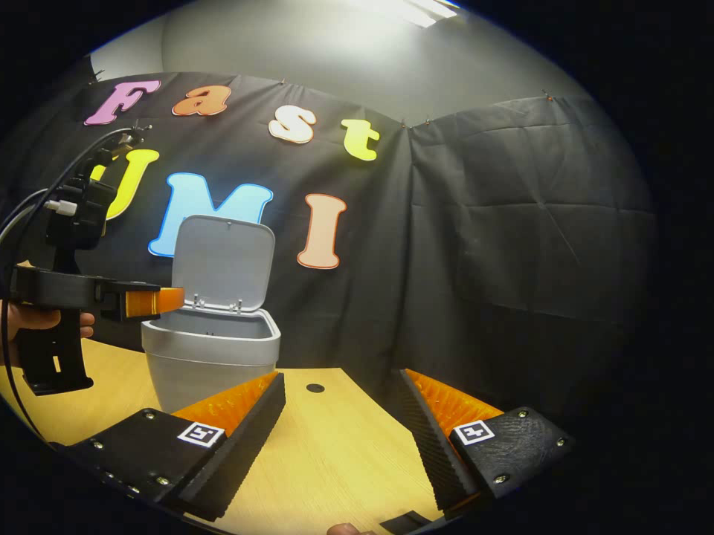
> distance camera the point at (445,258)
Report lengths in mm. Reply in plain English.
The point at (445,258) sits 880 mm from the camera.
> Looking at this photo, what's the depth of the point at (187,321)? Report lengths in mm. Reply in plain English.
The point at (187,321) appears at a camera distance of 375 mm.
> Ranking the point at (256,358) and the point at (317,371) by distance from the camera, which comes out farther? Reply in plain English.
Of the point at (256,358) and the point at (317,371), the camera is farther from the point at (317,371).
> whats closer to the camera the point at (307,346) or the point at (190,314)
Reply in plain English.
Of the point at (190,314) and the point at (307,346), the one nearer the lens is the point at (190,314).
> Depth to the point at (375,304), please. Report lengths in mm. Reply in plain English.
The depth of the point at (375,304) is 928 mm.
> What's the 3D distance the point at (190,314) to the point at (187,321)? Report lengths in mm. Reply in plain English.
The estimated distance from the point at (187,321) to the point at (190,314) is 19 mm.
